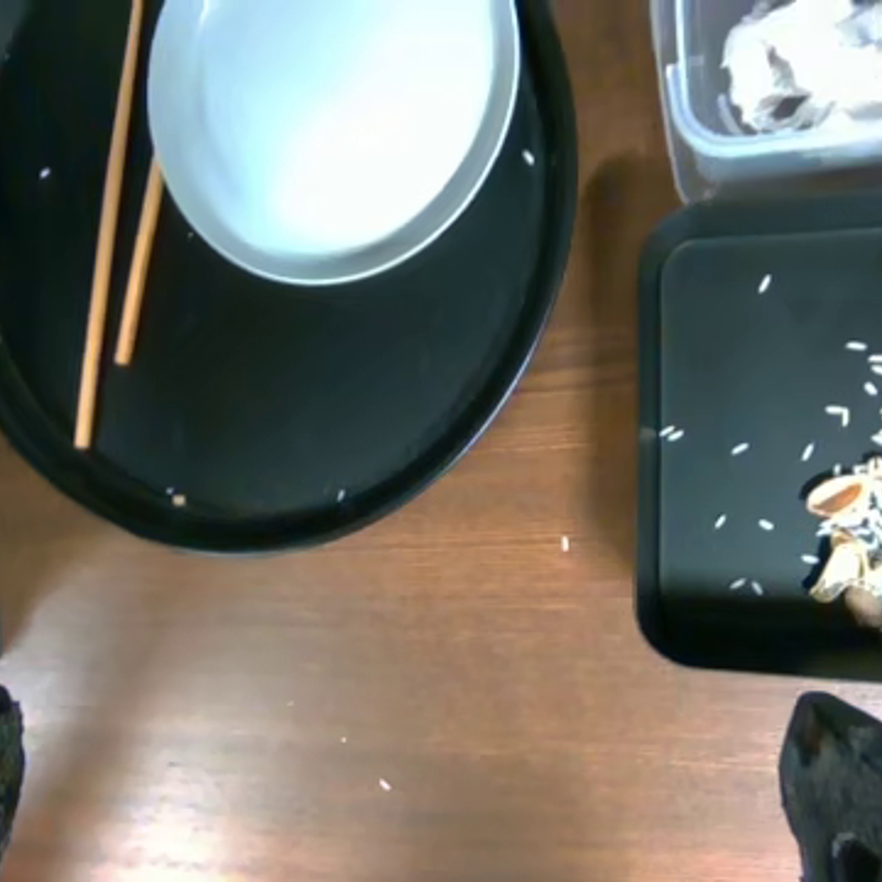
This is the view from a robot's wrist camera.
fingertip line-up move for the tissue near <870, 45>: 17.1 cm right, 8.3 cm up
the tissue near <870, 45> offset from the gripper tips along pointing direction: 25.0 cm
